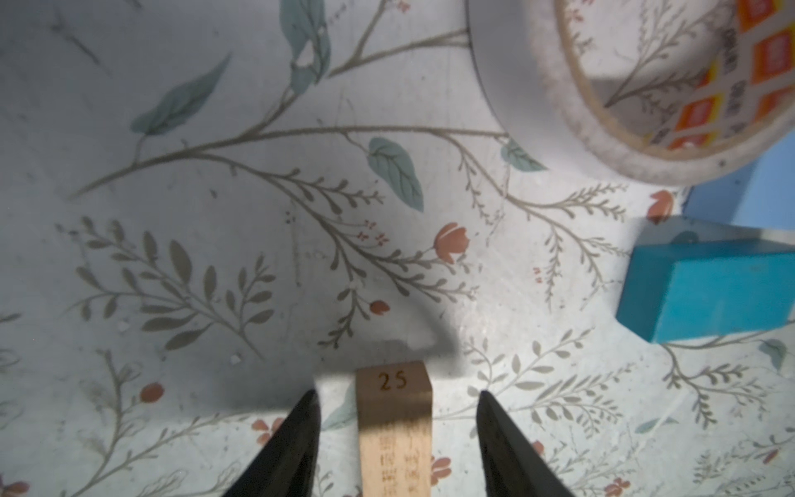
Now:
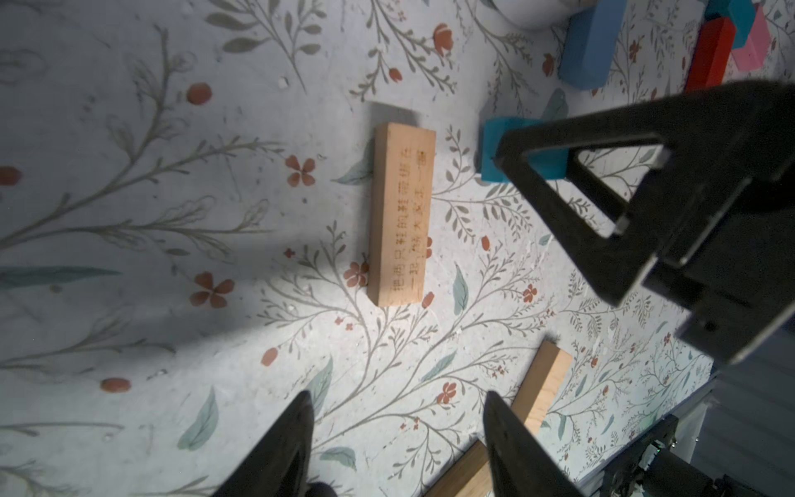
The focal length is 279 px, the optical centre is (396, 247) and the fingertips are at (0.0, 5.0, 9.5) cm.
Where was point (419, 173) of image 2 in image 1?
[409, 440]
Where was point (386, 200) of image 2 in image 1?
[365, 474]
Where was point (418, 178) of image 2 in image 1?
[408, 445]
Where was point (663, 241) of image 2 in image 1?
out of view
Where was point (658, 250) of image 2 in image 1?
out of view
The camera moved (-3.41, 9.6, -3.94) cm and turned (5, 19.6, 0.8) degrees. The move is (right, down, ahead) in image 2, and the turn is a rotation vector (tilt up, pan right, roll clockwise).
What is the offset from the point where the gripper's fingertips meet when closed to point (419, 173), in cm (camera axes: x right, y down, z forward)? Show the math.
In image 1: (409, 440)
Lens distortion: small
Without the rotation = (409, 440) rotated by (-5, -19.6, -0.8) degrees = (312, 489)
Parallax in y = 489 − 173 = 316 px
Pixels from centre = 489 − 247 = 242 px
Depth = (focal length × move down − pixels from centre × move ahead) / parallax = (279 × 9.6 − 242 × (-3.94)) / 316 = (2678.4 − (-953.48)) / 316 = 3631.88 / 316 = 11.5 cm
Right of the camera ≈ 0.9 cm
Down from the camera ≈ -2.9 cm
Offset = (right, down, depth) − fingertips = (0.9, -2.9, 11.5) − (0.0, 5.0, 9.5) = (0.9, -7.9, 2.0) cm
Between the fingers? no
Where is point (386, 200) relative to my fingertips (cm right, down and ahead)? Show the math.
In image 1: (365, 474)
Lens distortion: small
Without the rotation = (365, 474) rotated by (-5, -19.6, -0.8) degrees = (257, 548)
Parallax in y = 548 − 200 = 348 px
Pixels from centre = 548 − 247 = 301 px
Depth = (focal length × move down − pixels from centre × move ahead) / parallax = (279 × 9.6 − 301 × (-3.94)) / 348 = (2678.4 − (-1185.94)) / 348 = 3864.34 / 348 = 11.1 cm
Right of the camera = (x − centre x) × depth / focal length = (386 − 396) × 11.1 / 279 = -0.4 cm
Down from the camera = (y − centre y) × depth / focal length = (200 − 247) × 11.1 / 279 = -1.9 cm
Offset = (right, down, depth) − fingertips = (-0.4, -1.9, 11.1) − (0.0, 5.0, 9.5) = (-0.4, -6.9, 1.6) cm
Between the fingers? no
